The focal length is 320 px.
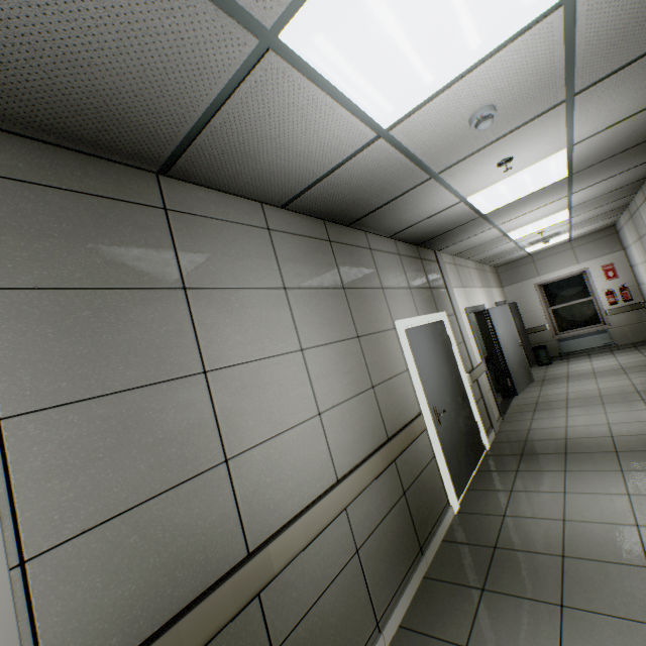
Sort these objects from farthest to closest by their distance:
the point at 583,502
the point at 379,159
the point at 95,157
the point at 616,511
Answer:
1. the point at 583,502
2. the point at 616,511
3. the point at 379,159
4. the point at 95,157

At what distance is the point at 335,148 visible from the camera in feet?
6.93

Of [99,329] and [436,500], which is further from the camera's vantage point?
[436,500]

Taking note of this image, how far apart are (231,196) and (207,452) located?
1707mm

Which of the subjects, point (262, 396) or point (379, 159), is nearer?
point (262, 396)

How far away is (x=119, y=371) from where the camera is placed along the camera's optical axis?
146 centimetres

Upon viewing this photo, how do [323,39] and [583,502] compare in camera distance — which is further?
[583,502]

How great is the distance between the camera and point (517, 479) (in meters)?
3.82

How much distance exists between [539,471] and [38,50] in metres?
5.27

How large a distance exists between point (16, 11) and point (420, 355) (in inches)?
155

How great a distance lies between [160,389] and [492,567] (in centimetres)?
293

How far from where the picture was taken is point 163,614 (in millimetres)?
1334

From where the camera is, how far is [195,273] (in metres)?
1.91

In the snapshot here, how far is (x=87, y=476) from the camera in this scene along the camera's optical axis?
1.27 metres

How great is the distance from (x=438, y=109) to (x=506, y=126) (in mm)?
783

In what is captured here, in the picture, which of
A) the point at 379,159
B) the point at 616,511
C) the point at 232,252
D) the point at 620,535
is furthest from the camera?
the point at 616,511

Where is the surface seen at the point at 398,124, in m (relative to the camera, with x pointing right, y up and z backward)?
(0.48, 1.26, -2.05)

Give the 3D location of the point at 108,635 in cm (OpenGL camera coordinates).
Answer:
(-79, -115, -119)

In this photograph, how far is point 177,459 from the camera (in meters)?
1.54

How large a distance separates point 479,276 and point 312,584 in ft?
26.3

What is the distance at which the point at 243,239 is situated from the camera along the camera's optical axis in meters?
2.29

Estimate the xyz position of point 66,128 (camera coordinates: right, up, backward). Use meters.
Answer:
(-1.14, 0.86, -1.44)

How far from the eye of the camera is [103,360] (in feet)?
4.68
